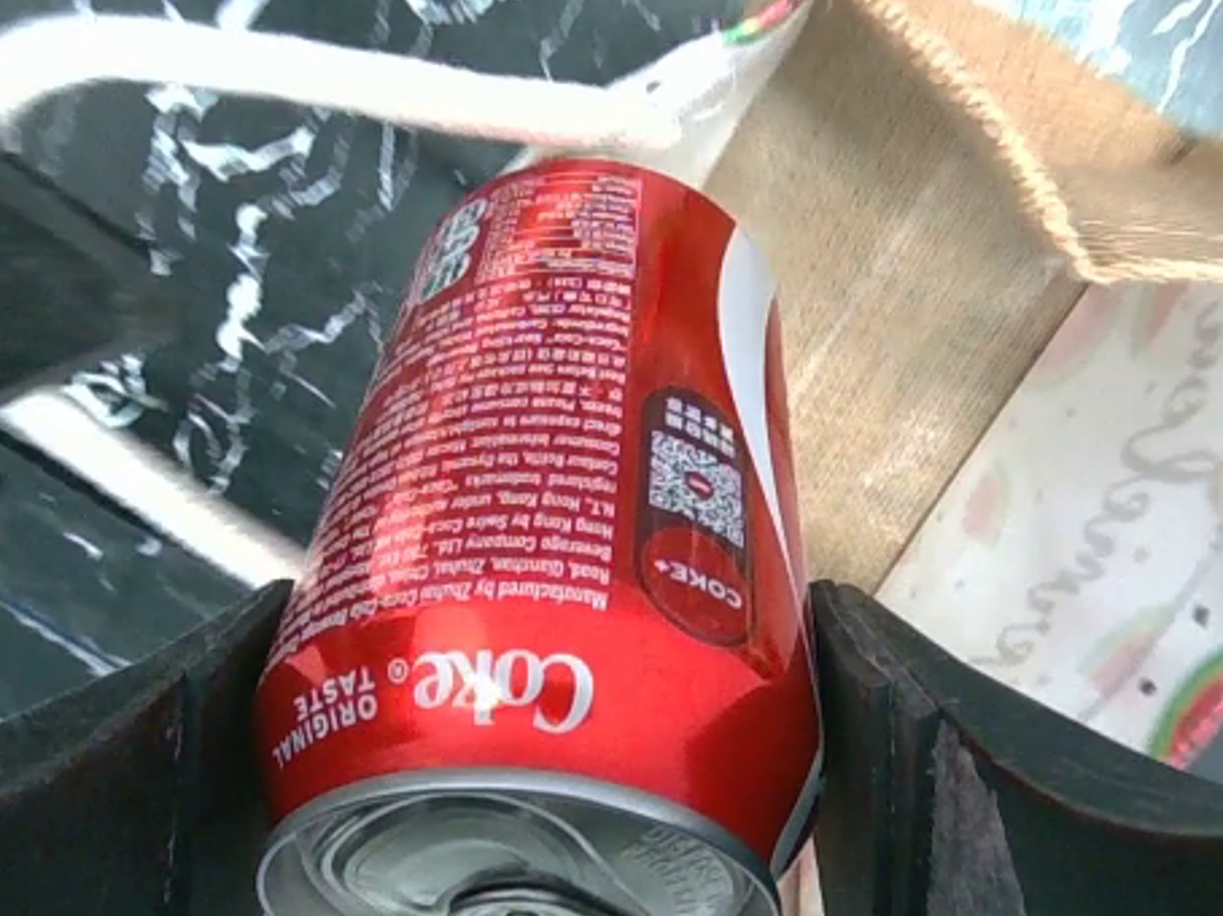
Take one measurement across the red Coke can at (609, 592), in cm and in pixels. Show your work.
Physical size ~ 6.1 cm
Endpoints: (294, 592), (806, 592)
Size in pixels = 806 - 294 = 512 px
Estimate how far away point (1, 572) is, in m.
0.42
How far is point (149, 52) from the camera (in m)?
0.15
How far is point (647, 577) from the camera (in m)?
0.11
